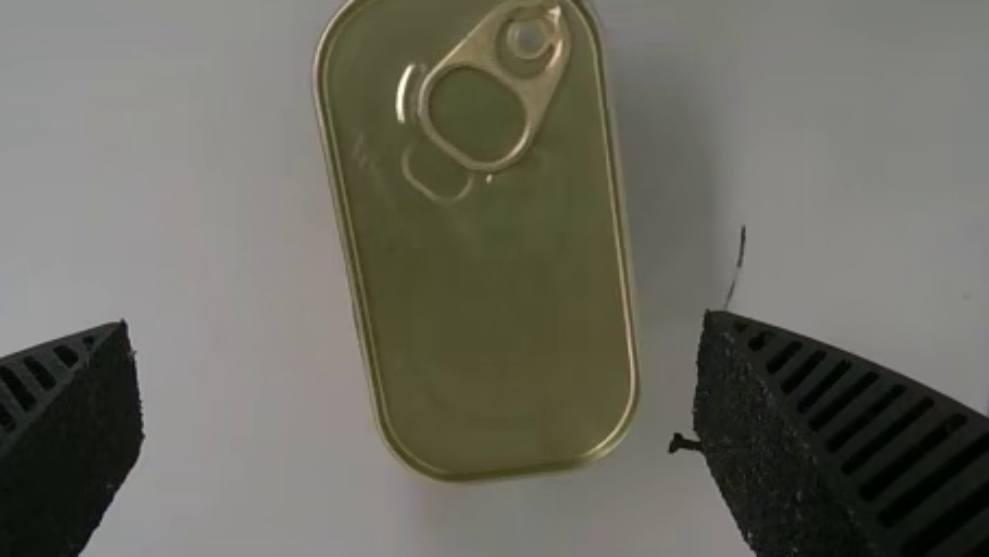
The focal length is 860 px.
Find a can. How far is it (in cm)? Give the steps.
Pixel: (464, 114)
Opposite edges: (344, 242), (622, 204)
Apparent size = sqrt((622 - 344)^2 + (242 - 204)^2) = 281 px
Real size: about 5.8 cm
Distance = focal length * real size / apparent size = 860 * 5.8 / 281 = 17.8 cm
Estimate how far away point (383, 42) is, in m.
0.168
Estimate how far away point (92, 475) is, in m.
0.112
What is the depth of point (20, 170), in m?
0.223
